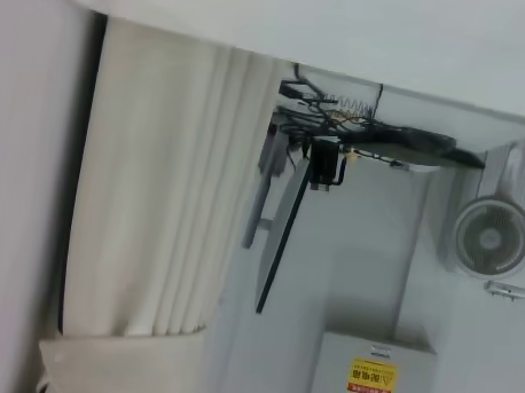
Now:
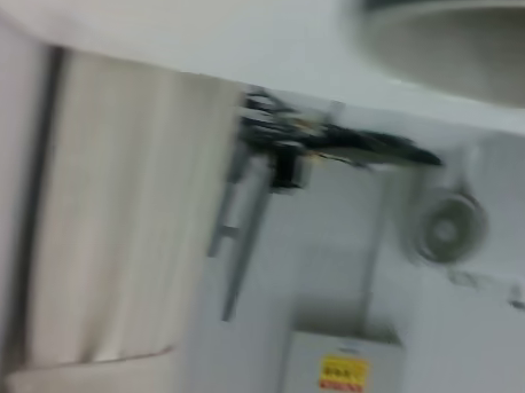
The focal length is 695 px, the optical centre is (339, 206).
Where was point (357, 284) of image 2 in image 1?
[390, 288]
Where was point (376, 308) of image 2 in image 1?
[409, 315]
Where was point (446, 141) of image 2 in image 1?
[489, 143]
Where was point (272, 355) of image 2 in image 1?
[302, 355]
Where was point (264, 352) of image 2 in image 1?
[294, 351]
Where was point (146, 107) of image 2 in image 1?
[188, 79]
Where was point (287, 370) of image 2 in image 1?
[316, 371]
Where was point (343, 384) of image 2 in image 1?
[372, 388]
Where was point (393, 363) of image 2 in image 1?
[424, 370]
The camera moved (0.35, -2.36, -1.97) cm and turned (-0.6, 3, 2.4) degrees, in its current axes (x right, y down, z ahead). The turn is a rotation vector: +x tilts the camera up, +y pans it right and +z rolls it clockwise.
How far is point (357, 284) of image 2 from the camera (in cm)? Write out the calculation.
Match in image 1: (390, 288)
Lens distortion: small
Without the rotation = (390, 288) rotated by (0.6, -3, -2.4) degrees = (357, 279)
Parallax in y = 279 − 284 = -5 px, too small to triangulate
Depth by eye ≈ 325.5 cm
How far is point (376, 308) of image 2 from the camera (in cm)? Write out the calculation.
Match in image 1: (409, 315)
Lens distortion: small
Without the rotation = (409, 315) rotated by (0.6, -3, -2.4) degrees = (377, 305)
Parallax in y = 305 − 308 = -3 px, too small to triangulate
Depth by eye ≈ 325.5 cm
